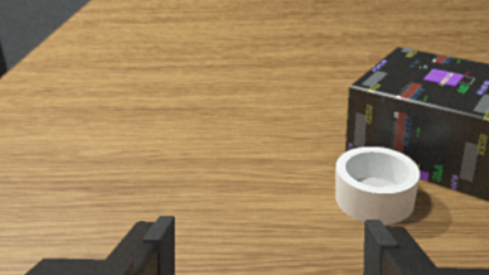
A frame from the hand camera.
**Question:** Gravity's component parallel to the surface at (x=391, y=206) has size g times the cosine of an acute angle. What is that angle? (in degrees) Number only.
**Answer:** 2

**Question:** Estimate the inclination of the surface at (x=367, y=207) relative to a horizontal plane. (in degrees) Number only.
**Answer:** 88

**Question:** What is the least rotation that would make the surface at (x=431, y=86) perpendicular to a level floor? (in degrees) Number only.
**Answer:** 90

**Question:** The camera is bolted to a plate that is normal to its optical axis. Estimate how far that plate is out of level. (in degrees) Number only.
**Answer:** 59

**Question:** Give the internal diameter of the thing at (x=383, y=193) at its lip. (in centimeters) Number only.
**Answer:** 3

